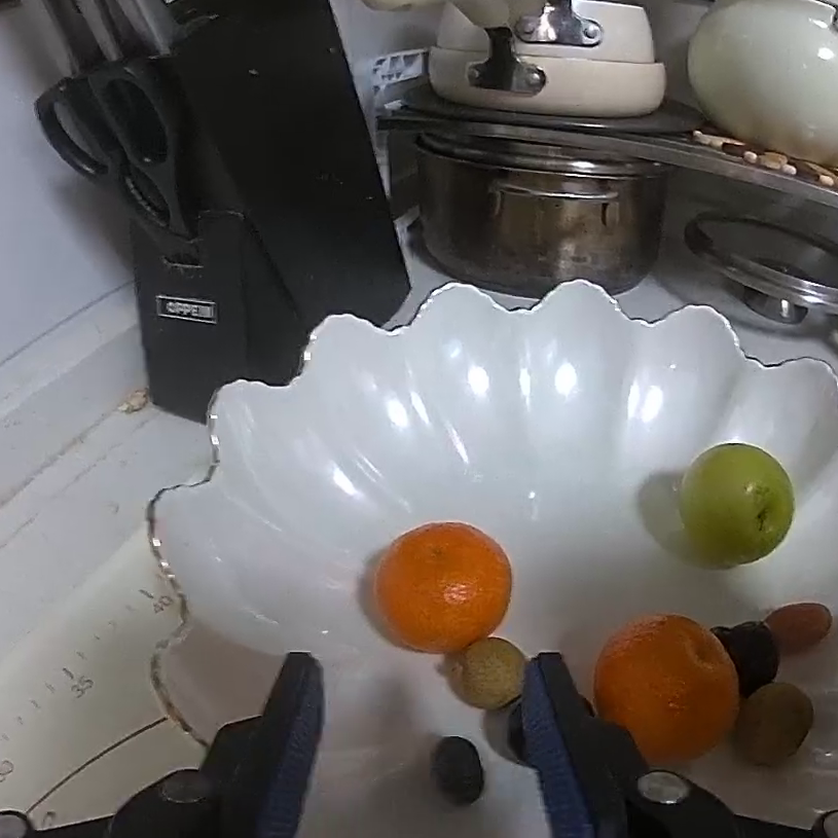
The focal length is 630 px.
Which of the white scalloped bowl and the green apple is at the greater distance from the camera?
The white scalloped bowl.

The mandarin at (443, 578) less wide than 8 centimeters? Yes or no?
Yes.

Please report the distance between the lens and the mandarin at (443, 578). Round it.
About 20 centimeters.

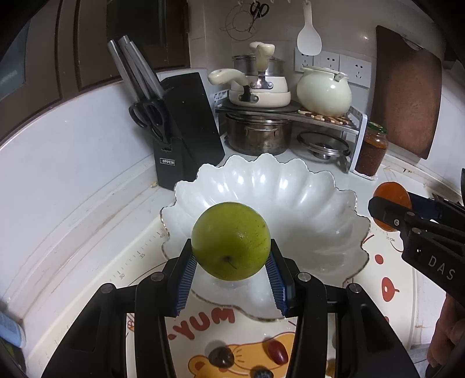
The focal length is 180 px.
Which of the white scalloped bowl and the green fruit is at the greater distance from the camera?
The white scalloped bowl.

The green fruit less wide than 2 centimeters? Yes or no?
No.

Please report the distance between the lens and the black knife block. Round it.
About 34 centimeters.

